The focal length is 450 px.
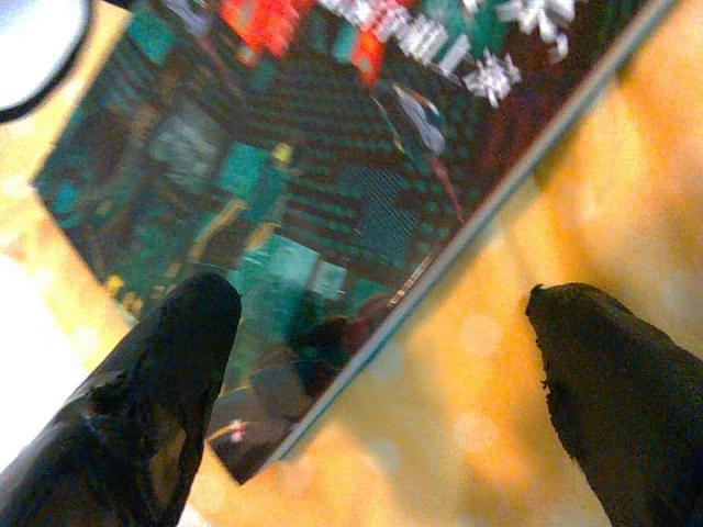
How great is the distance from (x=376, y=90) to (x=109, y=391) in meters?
0.086

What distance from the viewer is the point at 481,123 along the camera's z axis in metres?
0.095

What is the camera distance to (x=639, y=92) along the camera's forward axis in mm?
93

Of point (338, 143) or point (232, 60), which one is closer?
point (338, 143)

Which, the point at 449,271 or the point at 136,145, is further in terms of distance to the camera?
the point at 136,145

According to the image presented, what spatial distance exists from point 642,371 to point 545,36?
0.066 m

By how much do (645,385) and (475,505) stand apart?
0.061 m

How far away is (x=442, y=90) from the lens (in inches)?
3.91

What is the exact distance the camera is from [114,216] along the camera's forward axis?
0.514 feet

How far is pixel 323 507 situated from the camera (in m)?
0.124

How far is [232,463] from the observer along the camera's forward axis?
0.120 metres

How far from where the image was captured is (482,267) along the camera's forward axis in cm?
10.9

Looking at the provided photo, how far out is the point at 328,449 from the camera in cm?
12.3

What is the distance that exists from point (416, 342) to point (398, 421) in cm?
2.2

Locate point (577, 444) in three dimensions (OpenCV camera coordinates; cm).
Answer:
(4.2, 3.4, 8.3)

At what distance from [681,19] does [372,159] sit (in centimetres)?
6.8

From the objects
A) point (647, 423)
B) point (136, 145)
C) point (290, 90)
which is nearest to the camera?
point (647, 423)

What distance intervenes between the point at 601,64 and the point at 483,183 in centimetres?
3.1

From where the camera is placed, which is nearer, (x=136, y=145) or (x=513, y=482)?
(x=513, y=482)

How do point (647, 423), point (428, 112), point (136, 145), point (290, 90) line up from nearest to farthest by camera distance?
1. point (647, 423)
2. point (428, 112)
3. point (290, 90)
4. point (136, 145)

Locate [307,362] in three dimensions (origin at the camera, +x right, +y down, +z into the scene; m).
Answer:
(-0.011, 0.026, 0.114)

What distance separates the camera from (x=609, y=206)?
98 mm

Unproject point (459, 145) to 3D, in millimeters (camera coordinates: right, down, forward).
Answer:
(24, -25, 97)
